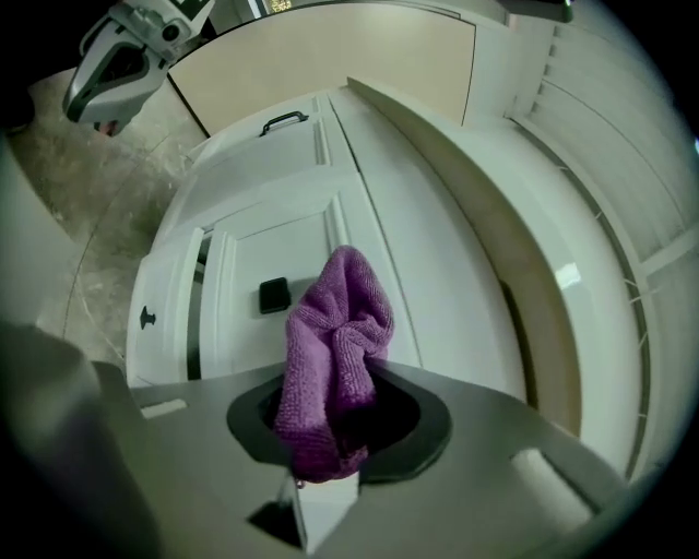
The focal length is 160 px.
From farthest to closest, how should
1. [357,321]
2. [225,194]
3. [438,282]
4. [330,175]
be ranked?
[225,194] → [330,175] → [438,282] → [357,321]

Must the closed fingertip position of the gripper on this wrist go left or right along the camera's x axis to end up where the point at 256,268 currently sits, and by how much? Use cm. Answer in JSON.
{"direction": "left", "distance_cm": 9.1}

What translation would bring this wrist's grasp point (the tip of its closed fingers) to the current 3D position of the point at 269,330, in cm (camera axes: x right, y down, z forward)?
(-6.5, -0.4, 3.2)

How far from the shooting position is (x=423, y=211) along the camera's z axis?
0.157m

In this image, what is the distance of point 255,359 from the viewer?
132 millimetres

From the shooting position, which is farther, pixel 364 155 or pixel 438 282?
pixel 364 155

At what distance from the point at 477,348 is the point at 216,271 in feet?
0.898

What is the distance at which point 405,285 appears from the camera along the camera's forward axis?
0.437 ft

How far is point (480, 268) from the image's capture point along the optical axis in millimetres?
130

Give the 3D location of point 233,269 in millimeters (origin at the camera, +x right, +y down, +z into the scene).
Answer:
(-133, -9, 169)

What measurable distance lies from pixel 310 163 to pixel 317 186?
6.4 cm

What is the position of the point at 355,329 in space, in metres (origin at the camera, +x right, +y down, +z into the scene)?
(0.005, 0.033, 0.101)

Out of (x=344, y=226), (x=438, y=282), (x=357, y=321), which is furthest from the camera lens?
(x=344, y=226)

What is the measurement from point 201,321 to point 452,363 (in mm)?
248

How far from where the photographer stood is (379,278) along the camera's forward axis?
0.441 feet

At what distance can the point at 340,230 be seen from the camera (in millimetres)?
156

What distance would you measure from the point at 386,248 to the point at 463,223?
91 millimetres

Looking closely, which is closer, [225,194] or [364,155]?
[364,155]

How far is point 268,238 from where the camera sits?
6.86 inches

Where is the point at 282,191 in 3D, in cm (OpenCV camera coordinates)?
(-8.7, -11.3, 19.7)

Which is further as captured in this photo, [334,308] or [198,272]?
[198,272]

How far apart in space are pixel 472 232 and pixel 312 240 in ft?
0.540

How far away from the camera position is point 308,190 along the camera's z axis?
18.8cm

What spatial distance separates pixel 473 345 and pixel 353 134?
335 millimetres

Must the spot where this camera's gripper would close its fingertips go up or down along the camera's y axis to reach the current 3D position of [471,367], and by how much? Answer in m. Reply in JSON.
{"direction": "down", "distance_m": 0.020}

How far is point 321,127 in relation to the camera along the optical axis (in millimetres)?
260

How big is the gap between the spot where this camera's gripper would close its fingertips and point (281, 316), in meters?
0.066
